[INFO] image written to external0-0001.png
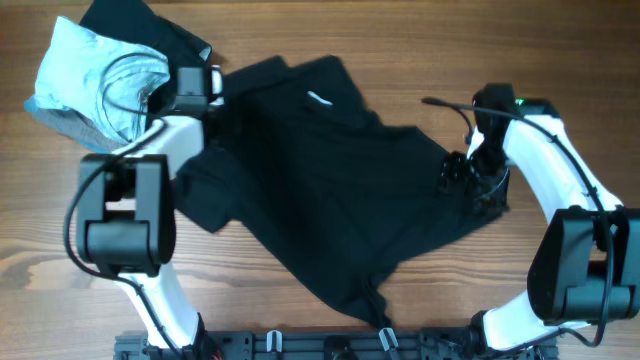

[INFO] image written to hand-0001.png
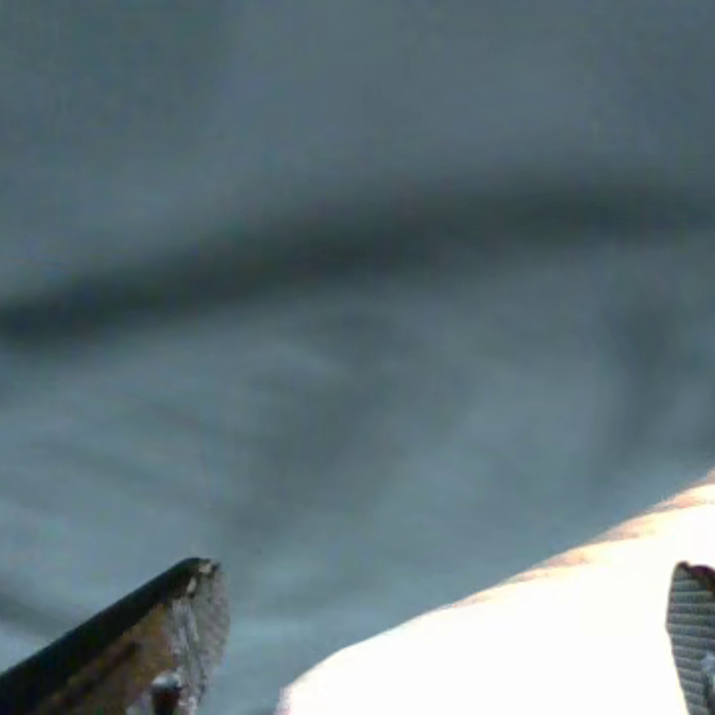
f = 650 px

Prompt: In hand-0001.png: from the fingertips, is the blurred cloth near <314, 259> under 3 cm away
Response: No

